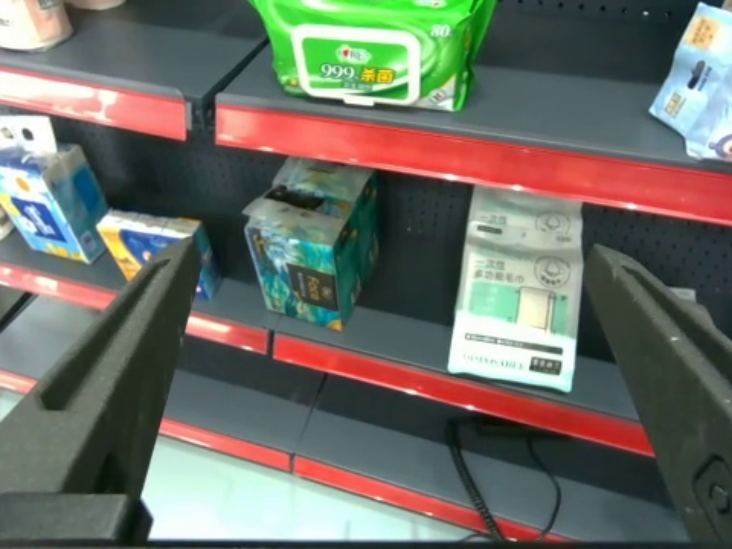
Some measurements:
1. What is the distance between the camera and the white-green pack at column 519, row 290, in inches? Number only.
28.2
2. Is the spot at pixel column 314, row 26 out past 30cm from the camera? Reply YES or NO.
YES
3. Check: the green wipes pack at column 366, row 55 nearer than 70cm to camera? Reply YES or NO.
YES
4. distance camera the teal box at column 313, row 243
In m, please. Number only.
0.645
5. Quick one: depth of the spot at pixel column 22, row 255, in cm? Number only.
86.4
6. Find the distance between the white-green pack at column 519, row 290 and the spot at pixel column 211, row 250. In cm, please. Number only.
46.6
